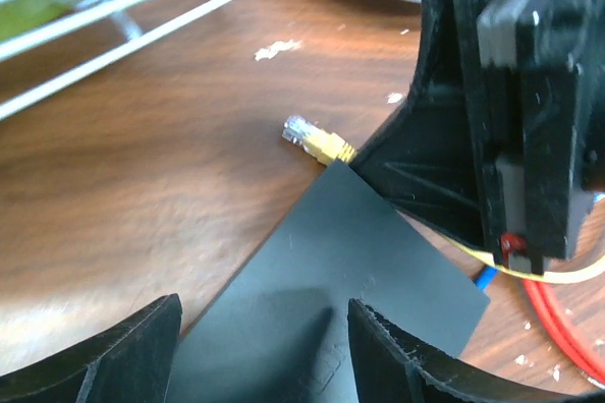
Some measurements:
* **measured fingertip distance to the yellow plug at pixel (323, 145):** 8.5 centimetres
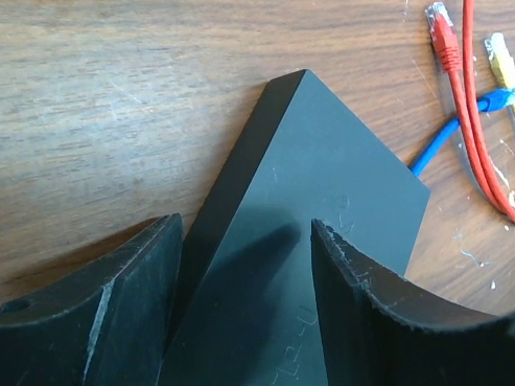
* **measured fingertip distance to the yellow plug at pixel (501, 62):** 25.2 centimetres
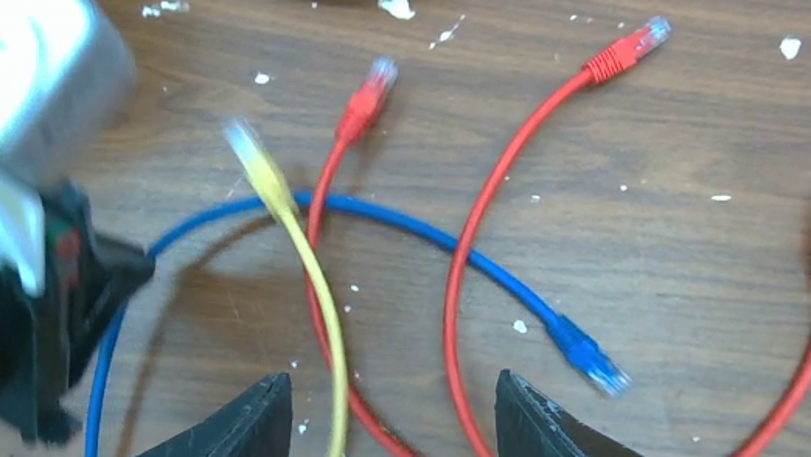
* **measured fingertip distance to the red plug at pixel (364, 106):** 18.6 centimetres
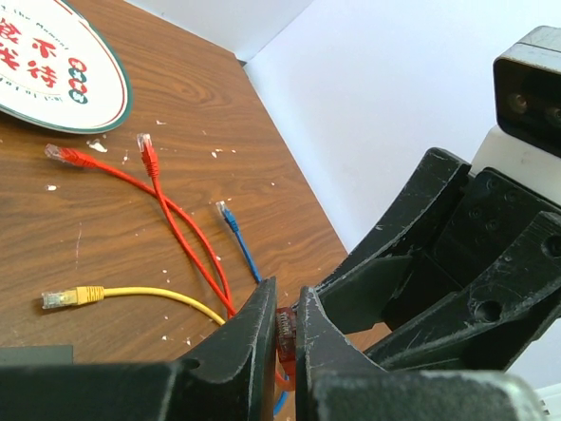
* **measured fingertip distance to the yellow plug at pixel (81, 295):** 20.9 centimetres
